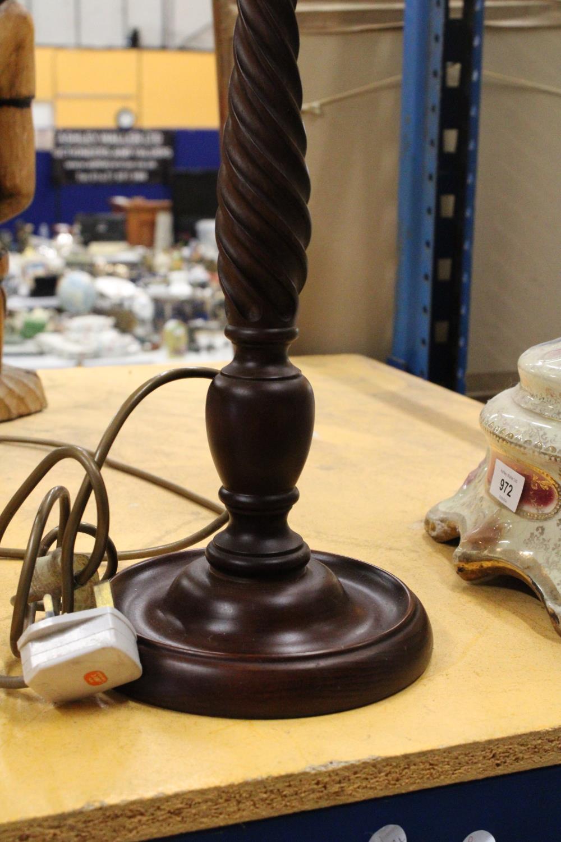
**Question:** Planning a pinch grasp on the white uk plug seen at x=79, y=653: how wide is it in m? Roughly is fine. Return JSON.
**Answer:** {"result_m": 0.05}

